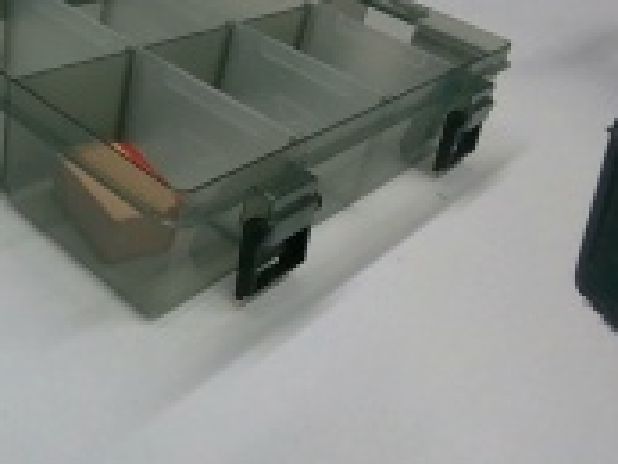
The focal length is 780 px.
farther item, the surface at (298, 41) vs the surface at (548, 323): the surface at (298, 41)
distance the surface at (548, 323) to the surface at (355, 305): 6.0 cm
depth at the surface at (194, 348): 19.3 cm
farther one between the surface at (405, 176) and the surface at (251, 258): the surface at (405, 176)
